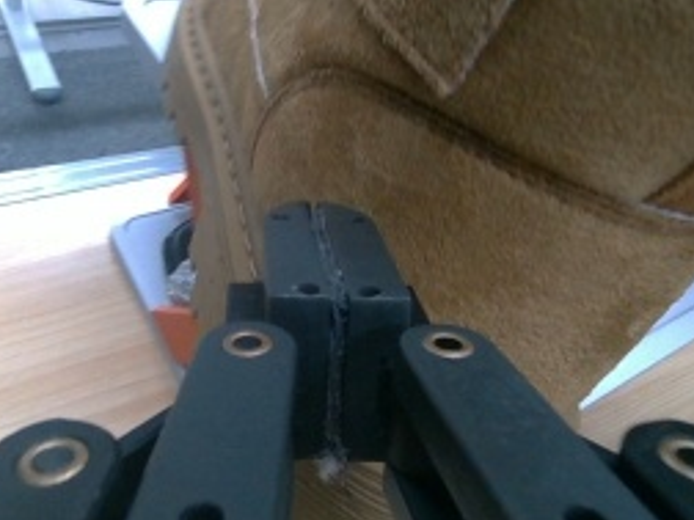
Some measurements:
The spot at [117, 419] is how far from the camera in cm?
31.3
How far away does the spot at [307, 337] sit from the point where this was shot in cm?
8.7
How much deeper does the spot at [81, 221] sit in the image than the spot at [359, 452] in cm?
29.4
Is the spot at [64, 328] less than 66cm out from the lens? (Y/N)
Y
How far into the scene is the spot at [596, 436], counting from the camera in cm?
42.2
